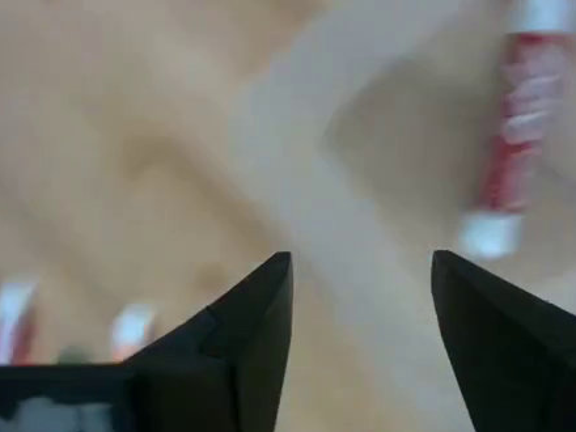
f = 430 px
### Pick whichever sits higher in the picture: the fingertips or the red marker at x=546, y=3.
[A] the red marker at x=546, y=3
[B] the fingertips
A

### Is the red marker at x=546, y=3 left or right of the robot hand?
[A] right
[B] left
A

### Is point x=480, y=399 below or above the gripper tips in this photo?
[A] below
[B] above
A

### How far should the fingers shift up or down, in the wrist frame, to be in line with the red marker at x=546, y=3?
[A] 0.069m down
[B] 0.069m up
B

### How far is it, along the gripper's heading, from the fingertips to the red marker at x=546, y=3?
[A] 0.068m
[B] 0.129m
A

